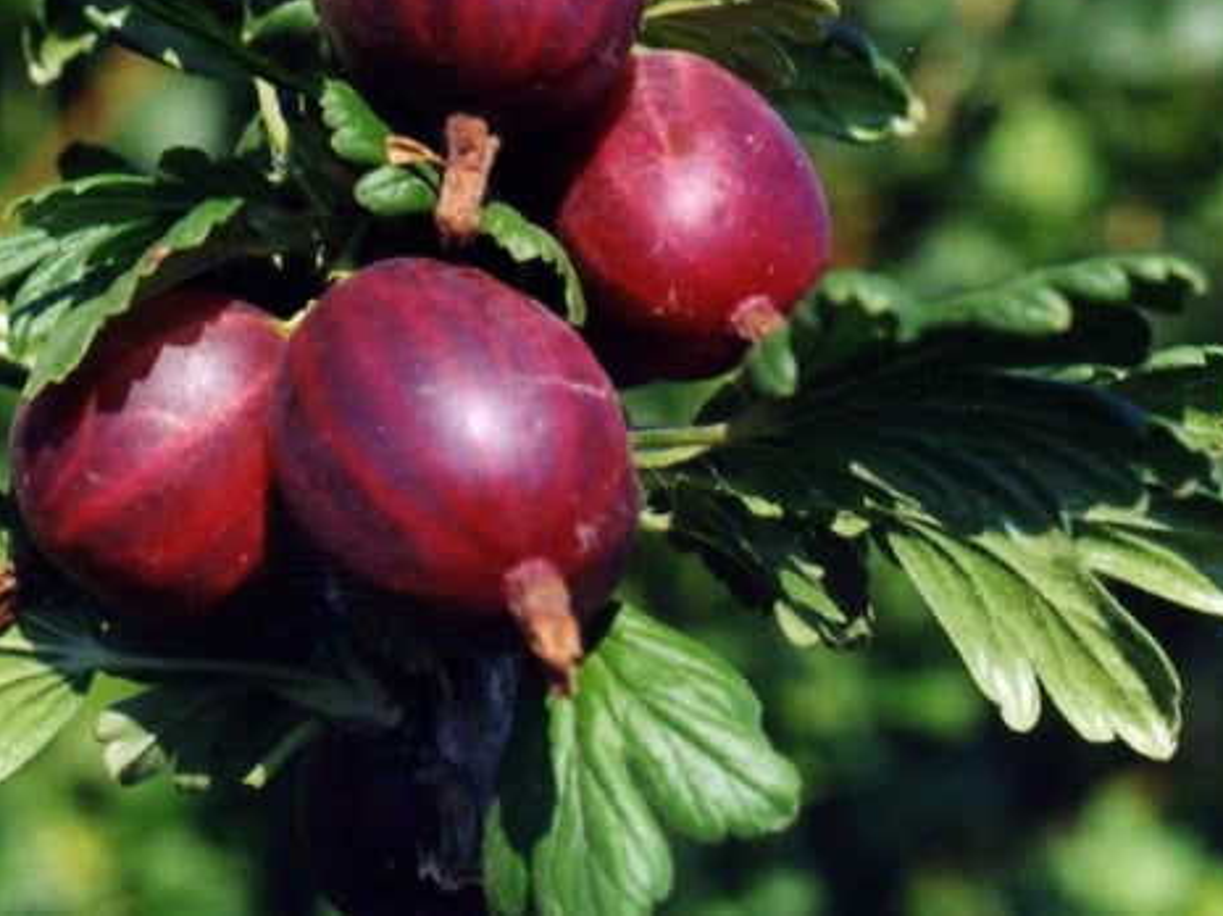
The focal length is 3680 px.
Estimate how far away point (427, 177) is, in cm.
21.0
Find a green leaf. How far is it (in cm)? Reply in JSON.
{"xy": [992, 477], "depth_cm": 20.7}
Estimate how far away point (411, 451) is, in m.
0.199
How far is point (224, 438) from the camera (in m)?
0.211
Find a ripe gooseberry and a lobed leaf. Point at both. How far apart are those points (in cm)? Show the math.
Ripe gooseberry: at (456, 448), depth ≈ 19.8 cm
Lobed leaf: at (101, 256), depth ≈ 21.2 cm
Gap across the image ≈ 2.3 cm
Depth gap = 21.2 − 19.8 = 1.4 cm
Straight-line distance = √(gap across the image² + depth gap²) = √(2.3² + 1.4²) = 2.7 cm
